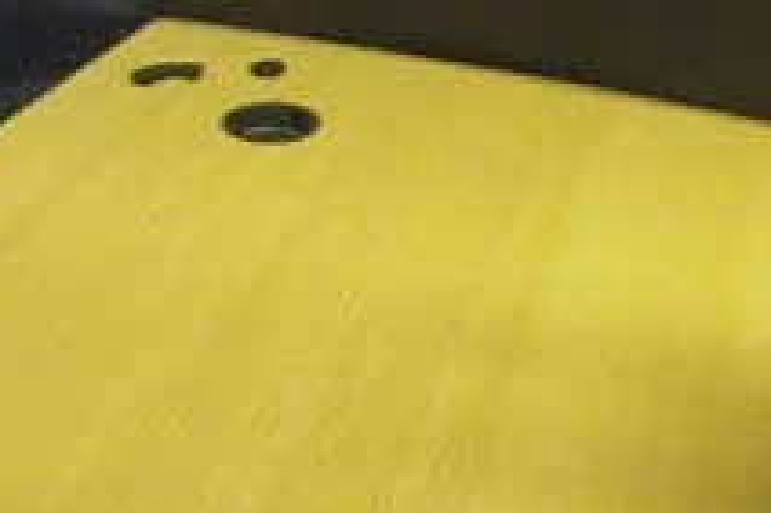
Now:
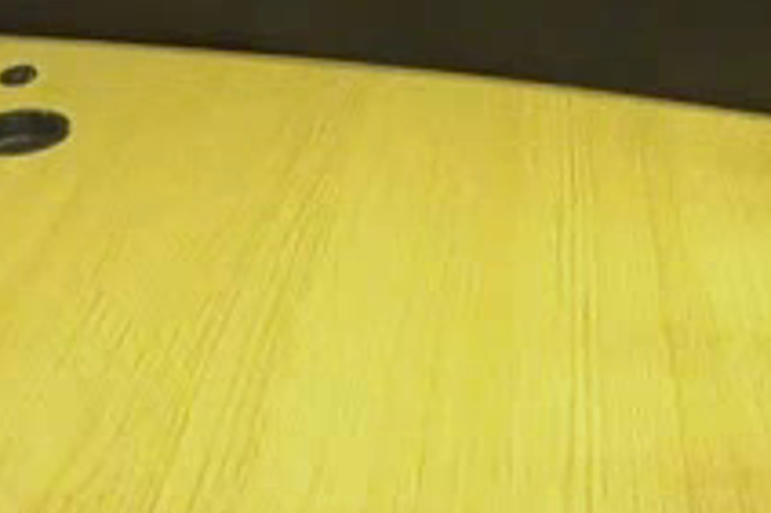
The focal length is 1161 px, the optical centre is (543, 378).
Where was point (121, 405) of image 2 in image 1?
[360, 389]
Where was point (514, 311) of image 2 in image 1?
[733, 336]
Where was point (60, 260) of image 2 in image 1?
[301, 250]
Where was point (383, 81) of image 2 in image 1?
[618, 109]
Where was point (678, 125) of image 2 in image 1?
out of view
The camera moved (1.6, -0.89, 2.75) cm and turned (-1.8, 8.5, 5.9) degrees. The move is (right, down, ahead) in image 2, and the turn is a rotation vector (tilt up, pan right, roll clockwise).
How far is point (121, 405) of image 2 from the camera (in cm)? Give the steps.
Same point in image 1: (360, 389)
Lens distortion: too large to triangulate
Depth ≈ 38.1 cm
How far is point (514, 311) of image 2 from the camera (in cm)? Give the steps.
Same point in image 1: (733, 336)
Lens distortion: too large to triangulate
Depth ≈ 46.9 cm
